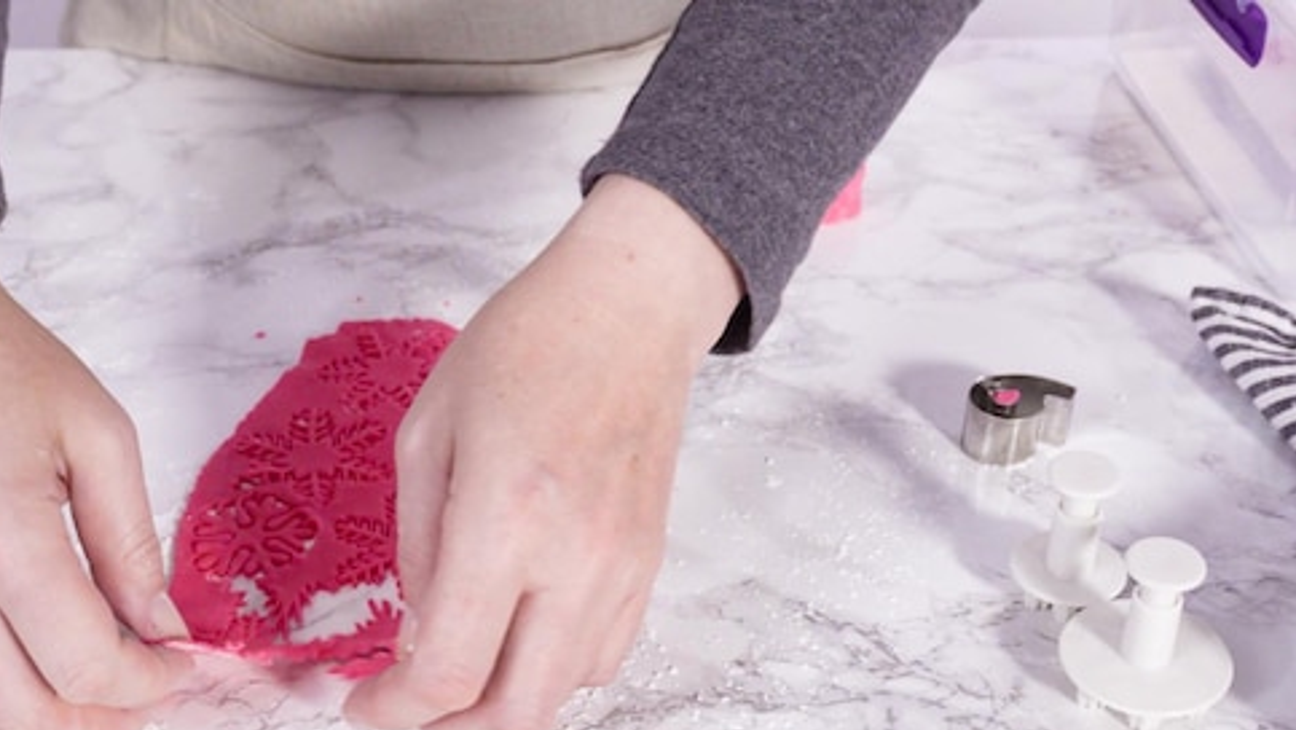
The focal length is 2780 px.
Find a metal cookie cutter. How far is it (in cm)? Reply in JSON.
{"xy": [1015, 417], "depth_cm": 82.3}
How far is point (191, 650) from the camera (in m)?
0.779
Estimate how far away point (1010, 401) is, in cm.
82.5
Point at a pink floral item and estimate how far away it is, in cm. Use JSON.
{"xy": [309, 508], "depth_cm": 82.3}
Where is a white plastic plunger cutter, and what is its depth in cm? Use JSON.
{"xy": [1149, 642], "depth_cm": 73.9}
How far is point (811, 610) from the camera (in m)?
0.785
